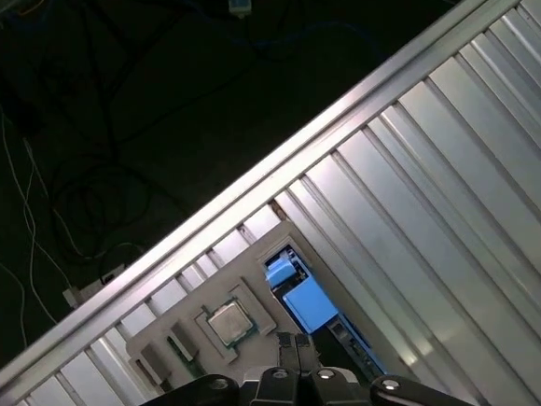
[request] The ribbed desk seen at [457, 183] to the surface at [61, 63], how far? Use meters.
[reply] I get 1.32 meters.
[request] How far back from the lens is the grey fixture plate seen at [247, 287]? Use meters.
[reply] Close to 0.35 meters.
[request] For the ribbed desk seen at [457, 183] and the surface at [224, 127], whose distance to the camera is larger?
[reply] The farther one is the surface at [224, 127].
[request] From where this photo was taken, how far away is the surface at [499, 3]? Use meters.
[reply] It's 0.37 meters away.
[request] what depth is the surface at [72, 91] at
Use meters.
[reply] Depth: 1.23 meters.
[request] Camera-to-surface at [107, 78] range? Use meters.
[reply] It's 1.22 meters away.
